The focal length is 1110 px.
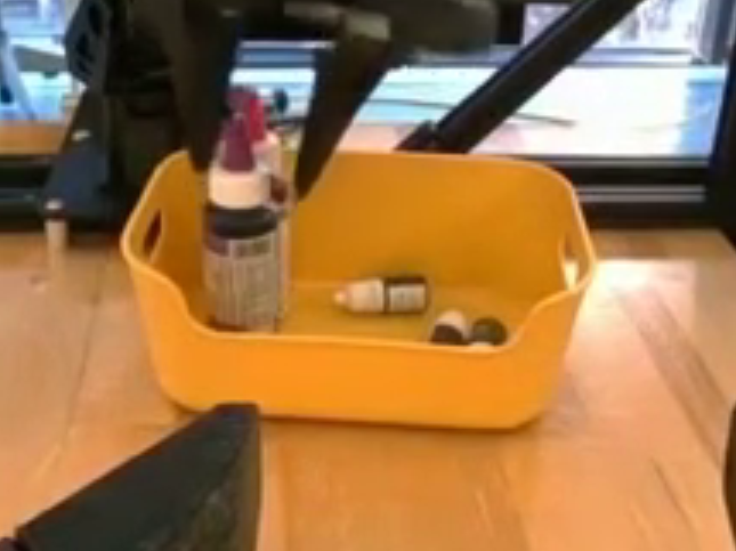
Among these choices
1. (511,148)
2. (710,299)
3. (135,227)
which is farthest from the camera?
(511,148)

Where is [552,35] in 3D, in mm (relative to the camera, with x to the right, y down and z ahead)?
(108, -139, 643)

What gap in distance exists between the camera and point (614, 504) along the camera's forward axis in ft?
1.516

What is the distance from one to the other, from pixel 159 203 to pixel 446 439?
0.171 m

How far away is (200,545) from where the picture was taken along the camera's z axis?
8.5 centimetres

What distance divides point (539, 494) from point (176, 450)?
1.280ft

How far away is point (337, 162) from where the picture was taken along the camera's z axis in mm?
573

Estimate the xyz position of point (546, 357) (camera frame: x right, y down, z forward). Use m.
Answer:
(0.076, 0.035, 0.478)

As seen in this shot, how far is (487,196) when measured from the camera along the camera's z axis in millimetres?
571

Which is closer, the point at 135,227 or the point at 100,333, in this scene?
the point at 135,227

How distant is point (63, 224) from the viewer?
629mm

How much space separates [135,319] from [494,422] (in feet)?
0.642

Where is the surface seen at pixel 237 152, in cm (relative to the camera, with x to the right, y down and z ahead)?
(-5.6, -5.4, 48.1)

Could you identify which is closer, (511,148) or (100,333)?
(100,333)

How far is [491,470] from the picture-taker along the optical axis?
0.477m

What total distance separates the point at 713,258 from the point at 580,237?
182mm

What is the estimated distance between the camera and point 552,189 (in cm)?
55.5

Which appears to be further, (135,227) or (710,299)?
(710,299)

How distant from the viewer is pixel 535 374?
48.0 centimetres

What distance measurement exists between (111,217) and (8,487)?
215mm

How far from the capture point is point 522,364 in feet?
1.556

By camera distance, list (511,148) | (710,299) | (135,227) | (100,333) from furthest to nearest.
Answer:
(511,148)
(710,299)
(100,333)
(135,227)

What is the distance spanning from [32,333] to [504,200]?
0.247 metres
